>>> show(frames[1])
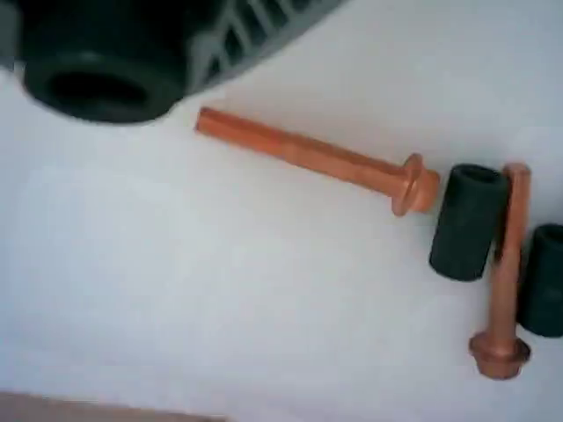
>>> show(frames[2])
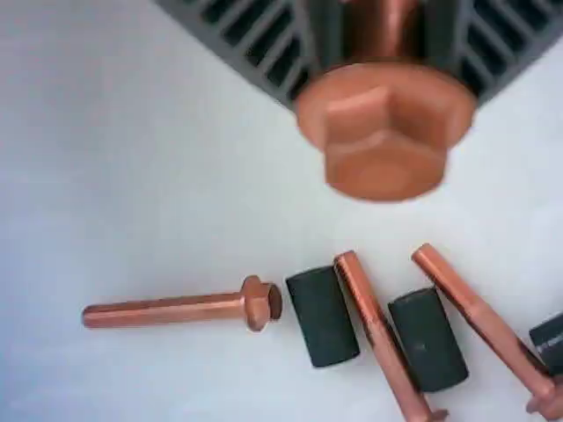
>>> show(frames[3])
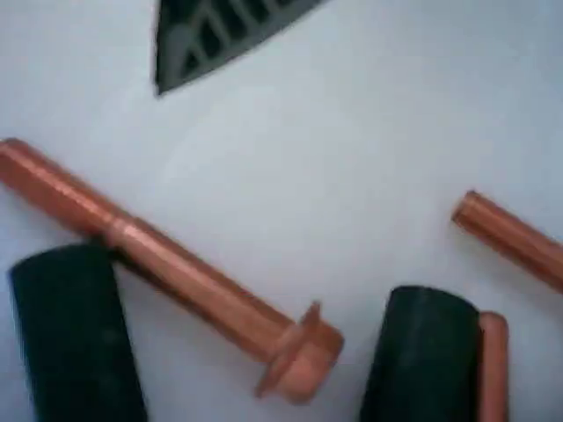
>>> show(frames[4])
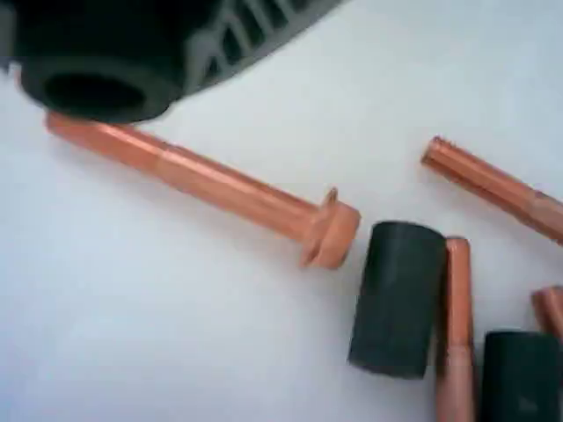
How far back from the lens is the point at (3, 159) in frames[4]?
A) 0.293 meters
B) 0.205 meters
B) 0.205 meters
